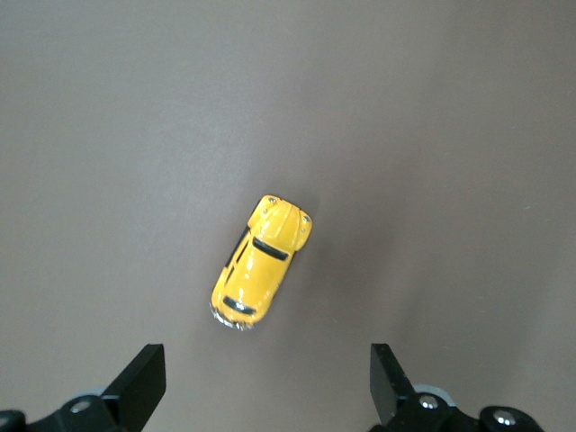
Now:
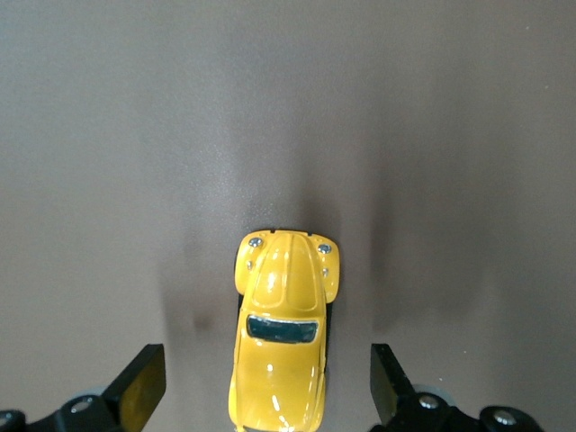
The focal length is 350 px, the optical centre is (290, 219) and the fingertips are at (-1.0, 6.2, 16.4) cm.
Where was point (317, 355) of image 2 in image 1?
[283, 270]
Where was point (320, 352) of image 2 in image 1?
[284, 270]
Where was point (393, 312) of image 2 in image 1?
[327, 272]
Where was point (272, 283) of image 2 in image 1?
[272, 225]
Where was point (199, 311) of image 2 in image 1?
[213, 231]
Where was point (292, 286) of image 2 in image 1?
[283, 231]
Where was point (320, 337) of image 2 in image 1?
[287, 262]
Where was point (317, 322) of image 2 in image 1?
[288, 254]
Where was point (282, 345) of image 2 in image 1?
[269, 256]
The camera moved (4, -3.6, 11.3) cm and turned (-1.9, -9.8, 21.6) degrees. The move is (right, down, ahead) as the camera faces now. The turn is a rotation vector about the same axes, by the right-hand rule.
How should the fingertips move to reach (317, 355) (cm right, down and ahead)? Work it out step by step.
Match in image 1: (283, 270)
Lens distortion: small
Without the rotation = (283, 270) rotated by (1.9, 9.8, -21.6) degrees = (359, 247)
Shift in y = 247 - 355 = -108 px
Pixels from centre = 247 - 219 = 28 px
Depth = (focal length * move down - pixels from centre * move ahead) / shift = (350 * (-3.6) - 28 * 11.3) / (-108) = (-1260 - 316.4) / (-108) = -1576.4 / (-108) = 14.6 cm
Right of the camera = (x - centre x) * depth / focal length = (317 - 290) * 14.6 / 350 = 1.1 cm
Down from the camera = (y - centre y) * depth / focal length = (355 - 219) * 14.6 / 350 = 5.7 cm
From the fingertips = (right, down, depth) - fingertips = (1.1, 5.7, 14.6) - (-1.0, 6.2, 16.4) = (2.1, -0.5, -1.8) cm
If I closed now, would that point be between the fingertips? maybe
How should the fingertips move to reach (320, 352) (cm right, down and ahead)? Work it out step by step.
Match in image 1: (284, 270)
Lens distortion: small
Without the rotation = (284, 270) rotated by (1.9, 9.8, -21.6) degrees = (360, 247)
Shift in y = 247 - 352 = -105 px
Pixels from centre = 247 - 219 = 28 px
Depth = (focal length * move down - pixels from centre * move ahead) / shift = (350 * (-3.6) - 28 * 11.3) / (-105) = (-1260 - 316.4) / (-105) = -1576.4 / (-105) = 15.0 cm
Right of the camera = (x - centre x) * depth / focal length = (320 - 290) * 15.0 / 350 = 1.3 cm
Down from the camera = (y - centre y) * depth / focal length = (352 - 219) * 15.0 / 350 = 5.7 cm
From the fingertips = (right, down, depth) - fingertips = (1.3, 5.7, 15.0) - (-1.0, 6.2, 16.4) = (2.3, -0.5, -1.4) cm
If I closed now, would that point be between the fingertips? maybe
